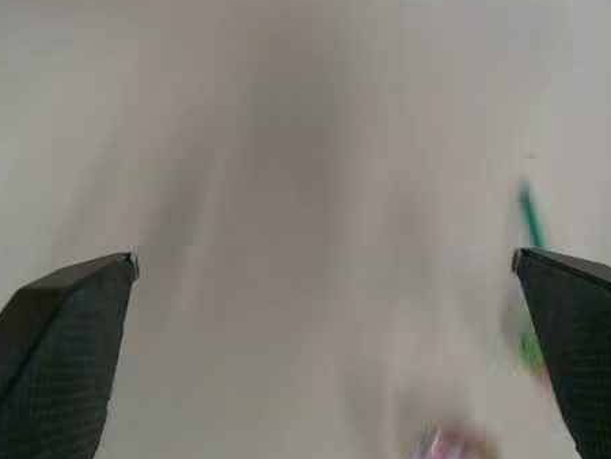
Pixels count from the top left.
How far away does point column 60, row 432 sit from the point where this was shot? 6.9 cm
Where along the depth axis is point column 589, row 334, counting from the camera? 7.8 cm
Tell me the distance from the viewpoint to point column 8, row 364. 6.2 cm
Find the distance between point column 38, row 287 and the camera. 7.6 cm
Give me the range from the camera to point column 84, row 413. 7.6 cm
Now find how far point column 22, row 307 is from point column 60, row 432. 1.7 cm
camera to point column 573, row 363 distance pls 8.3 cm
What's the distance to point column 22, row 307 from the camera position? 7.1 cm
